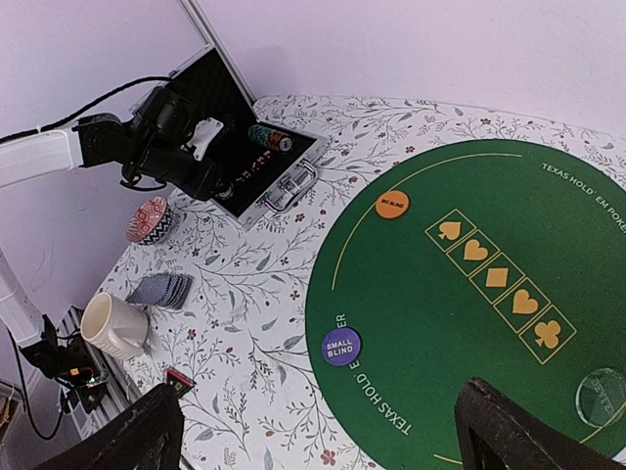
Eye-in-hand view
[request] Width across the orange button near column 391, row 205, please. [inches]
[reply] I'd say 2.0 inches.
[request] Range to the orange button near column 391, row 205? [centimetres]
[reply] Roughly 46.5 centimetres.
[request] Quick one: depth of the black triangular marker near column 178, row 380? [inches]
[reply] 16.6 inches.
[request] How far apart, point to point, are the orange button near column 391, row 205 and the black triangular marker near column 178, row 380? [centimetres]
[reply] It comes to 39.8 centimetres.
